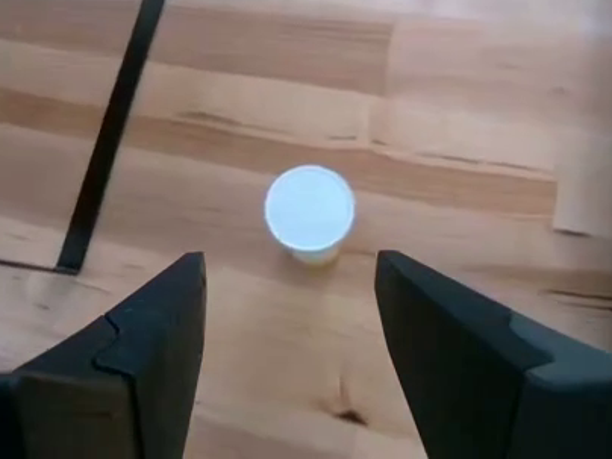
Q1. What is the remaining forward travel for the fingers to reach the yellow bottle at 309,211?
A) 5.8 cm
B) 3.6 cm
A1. B) 3.6 cm

